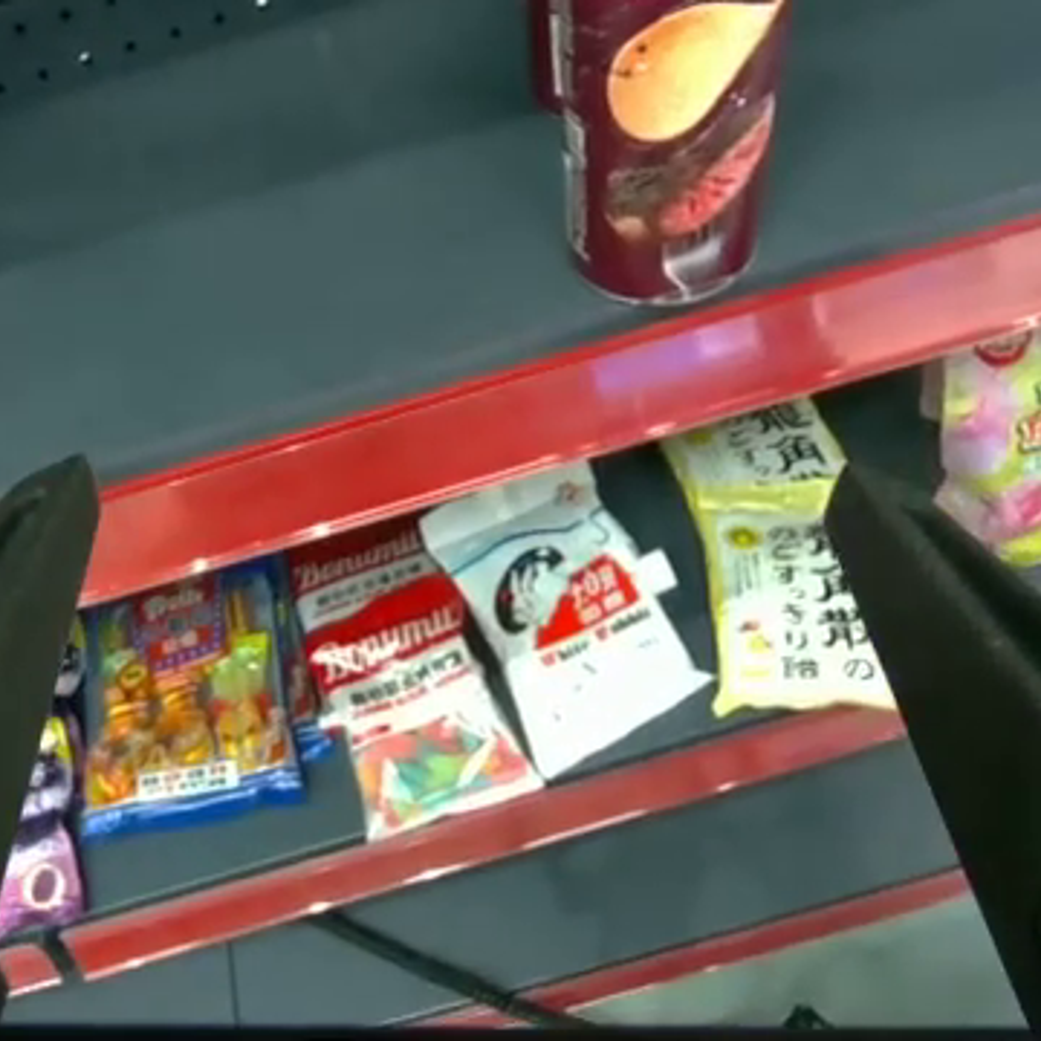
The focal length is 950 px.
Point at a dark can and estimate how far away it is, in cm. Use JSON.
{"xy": [672, 59], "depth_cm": 25.6}
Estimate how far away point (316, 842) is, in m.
0.66
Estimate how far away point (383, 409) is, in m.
0.32
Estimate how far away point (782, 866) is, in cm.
97.3
